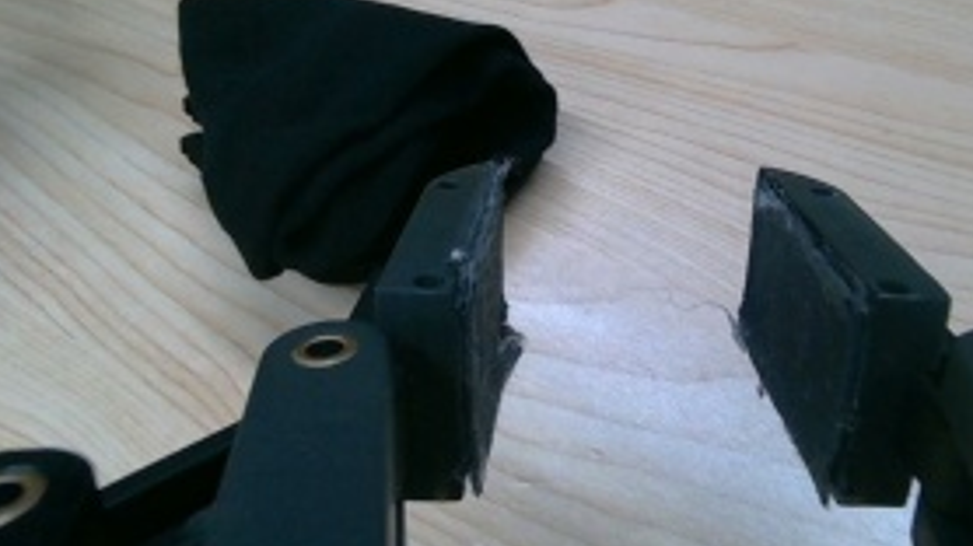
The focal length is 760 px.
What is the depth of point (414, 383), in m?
0.076
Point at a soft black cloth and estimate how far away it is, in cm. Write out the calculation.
Position in the image: (358, 96)
Opposite edges: (194, 136), (551, 136)
Span in pixels = 551 - 194 = 357 px
Actual span ≈ 8.9 cm
Depth = focal length · actual span / span in pixels = 760 · 8.9 / 357 = 18.9 cm
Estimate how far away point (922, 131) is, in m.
0.203
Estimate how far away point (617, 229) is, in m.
0.195
